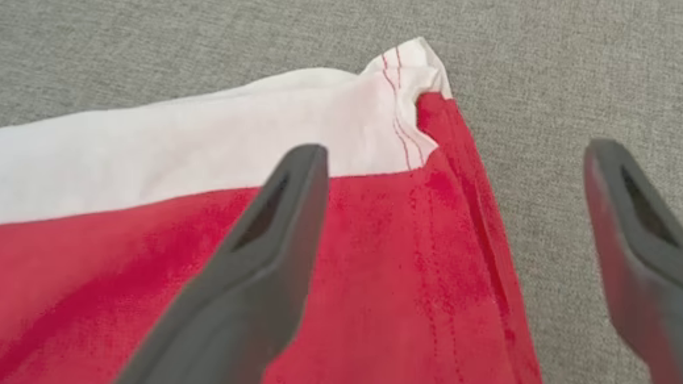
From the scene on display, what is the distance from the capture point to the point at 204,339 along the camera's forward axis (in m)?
0.08

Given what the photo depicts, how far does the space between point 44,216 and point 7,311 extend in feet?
0.09

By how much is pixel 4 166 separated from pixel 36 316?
0.174ft

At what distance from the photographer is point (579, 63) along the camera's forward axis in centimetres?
20.4

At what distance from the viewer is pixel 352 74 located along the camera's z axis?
0.684 ft

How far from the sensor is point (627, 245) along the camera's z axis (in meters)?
0.08

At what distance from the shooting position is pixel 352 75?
0.21 m

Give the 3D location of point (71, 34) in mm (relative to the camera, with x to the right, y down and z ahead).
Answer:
(-92, -55, 240)

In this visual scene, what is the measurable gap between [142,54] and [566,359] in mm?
169

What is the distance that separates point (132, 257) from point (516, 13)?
0.14 m

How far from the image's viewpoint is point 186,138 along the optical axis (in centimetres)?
20.1

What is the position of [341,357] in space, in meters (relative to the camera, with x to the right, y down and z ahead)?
(0.001, 0.041, 0.166)

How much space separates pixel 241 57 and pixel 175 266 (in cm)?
7.7

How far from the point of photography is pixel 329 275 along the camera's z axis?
0.18m

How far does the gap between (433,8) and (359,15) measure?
26 millimetres

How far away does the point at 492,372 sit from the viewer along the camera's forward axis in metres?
0.16

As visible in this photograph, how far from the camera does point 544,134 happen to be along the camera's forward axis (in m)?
0.19

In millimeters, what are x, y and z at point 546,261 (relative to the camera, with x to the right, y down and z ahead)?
(57, 20, 175)
